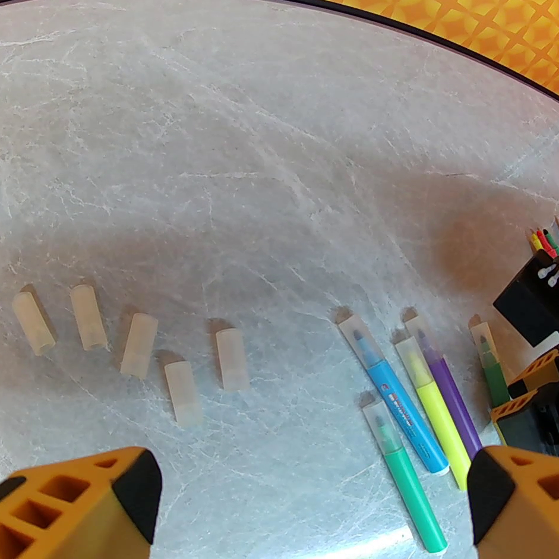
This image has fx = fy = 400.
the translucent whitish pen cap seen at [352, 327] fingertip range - 17.4 centimetres.
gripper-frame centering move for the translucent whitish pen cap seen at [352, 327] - 4.4 centimetres to the right, 7.0 centimetres down.
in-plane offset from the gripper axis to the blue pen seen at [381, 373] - 6.1 centimetres to the right, 9.2 centimetres down.
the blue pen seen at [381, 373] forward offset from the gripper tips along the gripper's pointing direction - 12.9 centimetres.
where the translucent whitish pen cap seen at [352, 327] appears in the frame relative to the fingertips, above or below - Above.
